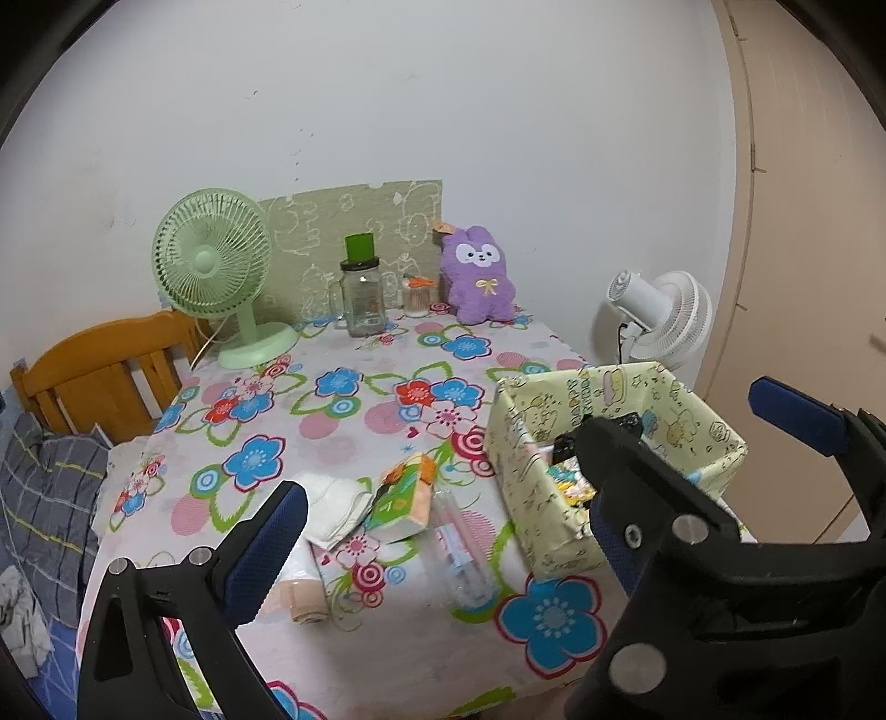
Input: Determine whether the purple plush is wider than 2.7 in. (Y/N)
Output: Y
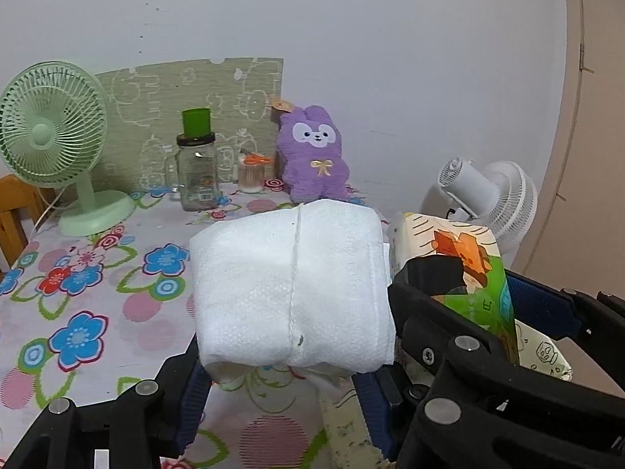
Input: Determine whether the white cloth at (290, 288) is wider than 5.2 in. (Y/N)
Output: N
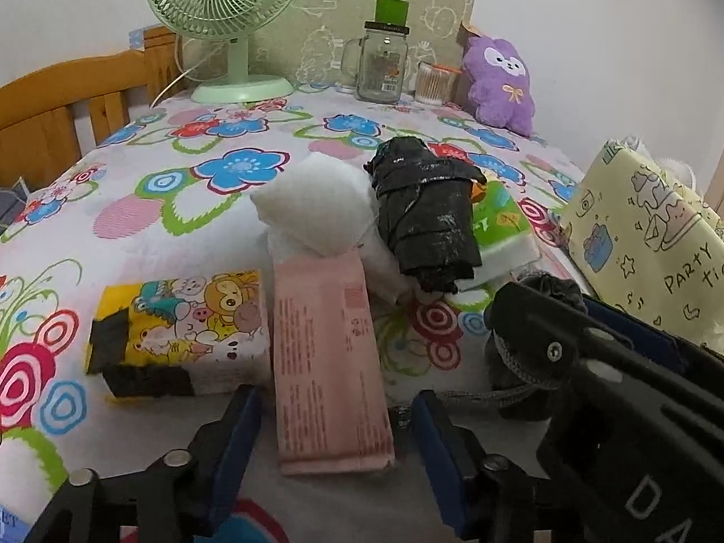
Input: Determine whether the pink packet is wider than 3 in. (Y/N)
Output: N
